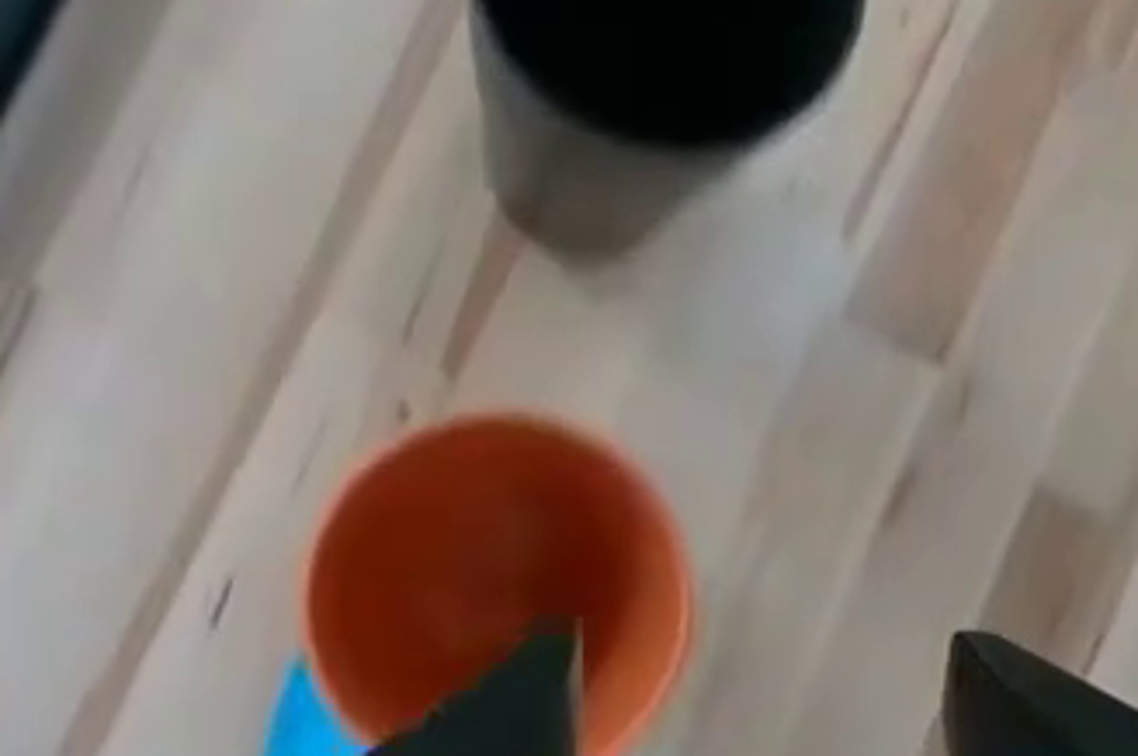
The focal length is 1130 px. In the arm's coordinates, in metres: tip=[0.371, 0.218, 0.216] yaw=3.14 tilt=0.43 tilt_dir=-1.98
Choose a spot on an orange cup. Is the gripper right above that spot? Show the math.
Orange cup: at (490, 580)
Spot straight below the gripper: (608, 602)
Error right in the picture: about -0.027 m
Error up in the picture: about 0.003 m
Picture right, in the arm's axes = (cos(yaw), sin(yaw)) = (cos(3.14), sin(3.14)) = (-1.000, 0.002)
Picture up, in the arm's axes = (-sin(yaw), cos(yaw)) = (-0.002, -1.000)
Move = error right * picture right + error up * picture up = -0.027 * (-1.000, 0.002) + 0.003 * (-0.002, -1.000) = (0.027, -0.003) m
New position = tip + move = (0.371, 0.218) + (0.027, -0.003) = (0.398, 0.215) m
Length of the move = sqrt(0.027^2 + (-0.003)^2) = 0.027 m
Lined up (within 0.02 m)? 0.027 >= 0.02, so no
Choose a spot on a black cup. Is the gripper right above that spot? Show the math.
Black cup: at (664, 29)
Spot straight below the gripper: (608, 602)
Error right in the picture: about 0.018 m
Error up in the picture: about 0.147 m
Picture right, in the arm's axes = (cos(yaw), sin(yaw)) = (cos(3.14), sin(3.14)) = (-1.000, 0.002)
Picture up, in the arm's axes = (-sin(yaw), cos(yaw)) = (-0.002, -1.000)
Move = error right * picture right + error up * picture up = 0.018 * (-1.000, 0.002) + 0.147 * (-0.002, -1.000) = (-0.018, -0.147) m
New position = tip + move = (0.371, 0.218) + (-0.018, -0.147) = (0.353, 0.071) m
Length of the move = sqrt((-0.018)^2 + (-0.147)^2) = 0.148 m
Lined up (within 0.02 m)? 0.148 >= 0.02, so no
